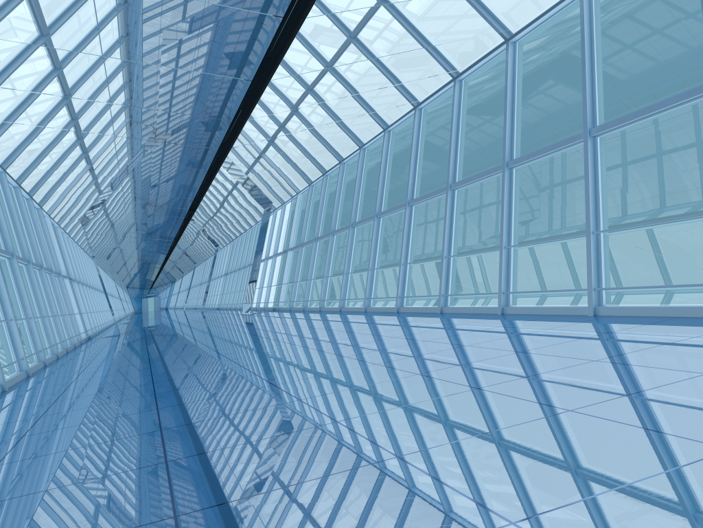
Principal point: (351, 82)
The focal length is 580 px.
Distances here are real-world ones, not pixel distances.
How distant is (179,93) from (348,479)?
22.2 feet

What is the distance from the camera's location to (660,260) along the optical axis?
45.9 metres

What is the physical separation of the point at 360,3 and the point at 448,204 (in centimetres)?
607

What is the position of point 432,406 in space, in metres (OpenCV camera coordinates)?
(0.50, 2.02, 3.63)

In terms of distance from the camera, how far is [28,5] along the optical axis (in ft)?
20.6

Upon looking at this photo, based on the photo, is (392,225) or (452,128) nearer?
(452,128)

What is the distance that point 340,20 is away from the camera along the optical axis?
22.2ft

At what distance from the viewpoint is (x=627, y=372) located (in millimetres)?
3789

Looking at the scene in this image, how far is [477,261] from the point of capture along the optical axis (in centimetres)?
3668

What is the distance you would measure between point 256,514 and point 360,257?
30.9 metres

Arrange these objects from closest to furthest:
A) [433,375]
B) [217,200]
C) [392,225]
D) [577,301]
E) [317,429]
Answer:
[317,429] → [433,375] → [217,200] → [392,225] → [577,301]

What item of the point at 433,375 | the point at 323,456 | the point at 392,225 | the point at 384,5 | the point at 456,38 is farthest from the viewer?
the point at 392,225

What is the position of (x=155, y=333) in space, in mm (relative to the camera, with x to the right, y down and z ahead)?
(-6315, 8059, 18728)

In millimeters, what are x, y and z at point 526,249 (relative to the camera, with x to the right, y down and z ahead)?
(12112, 11488, 40136)

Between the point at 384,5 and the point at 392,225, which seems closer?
the point at 384,5

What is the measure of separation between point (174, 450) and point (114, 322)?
20541mm

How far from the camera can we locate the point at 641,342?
188 inches

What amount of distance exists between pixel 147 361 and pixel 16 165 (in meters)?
6.80

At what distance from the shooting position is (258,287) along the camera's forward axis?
23.4m

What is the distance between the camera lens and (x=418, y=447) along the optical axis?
9.32 feet

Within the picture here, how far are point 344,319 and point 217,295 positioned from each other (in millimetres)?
31016

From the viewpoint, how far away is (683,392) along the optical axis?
10.3ft

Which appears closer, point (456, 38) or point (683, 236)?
point (456, 38)
